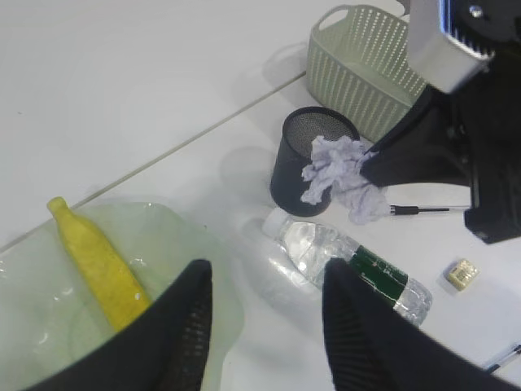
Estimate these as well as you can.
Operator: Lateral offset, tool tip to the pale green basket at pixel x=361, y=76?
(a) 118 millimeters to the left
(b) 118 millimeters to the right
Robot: b
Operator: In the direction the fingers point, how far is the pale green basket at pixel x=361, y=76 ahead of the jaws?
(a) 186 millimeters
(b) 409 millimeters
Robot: b
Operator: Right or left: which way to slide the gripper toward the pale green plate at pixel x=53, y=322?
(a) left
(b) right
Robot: a
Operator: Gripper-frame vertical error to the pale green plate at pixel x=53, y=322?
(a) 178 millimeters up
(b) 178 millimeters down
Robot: b
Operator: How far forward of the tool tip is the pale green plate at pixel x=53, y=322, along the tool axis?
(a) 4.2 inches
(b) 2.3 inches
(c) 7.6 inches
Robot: c
